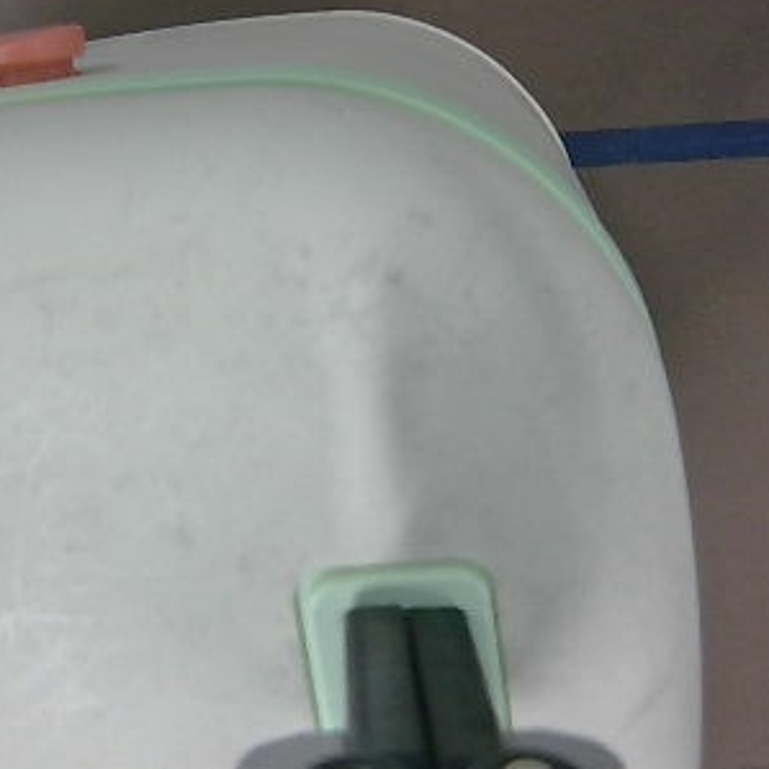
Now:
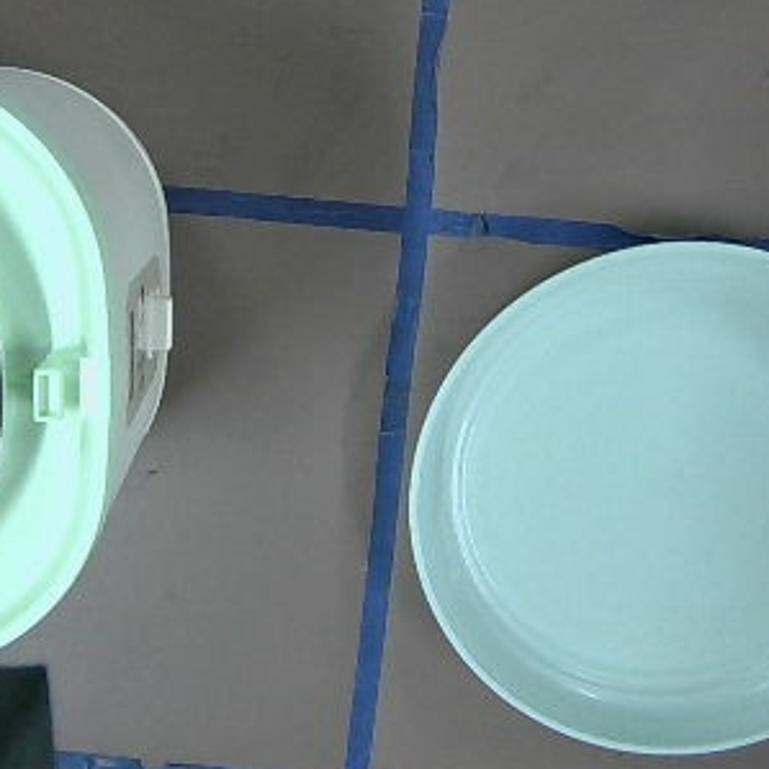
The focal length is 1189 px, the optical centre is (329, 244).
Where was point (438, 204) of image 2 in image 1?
out of view
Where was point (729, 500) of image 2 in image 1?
out of view
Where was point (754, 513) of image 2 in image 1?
out of view
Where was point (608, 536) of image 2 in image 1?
out of view
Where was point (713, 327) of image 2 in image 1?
out of view
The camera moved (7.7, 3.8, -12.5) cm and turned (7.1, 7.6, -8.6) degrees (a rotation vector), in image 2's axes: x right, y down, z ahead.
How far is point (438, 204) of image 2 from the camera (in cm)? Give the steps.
Match in image 1: out of view, so can't triangulate
Estimated depth ~ 45.2 cm
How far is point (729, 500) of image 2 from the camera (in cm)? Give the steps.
Match in image 1: out of view, so can't triangulate
Estimated depth ~ 46.0 cm
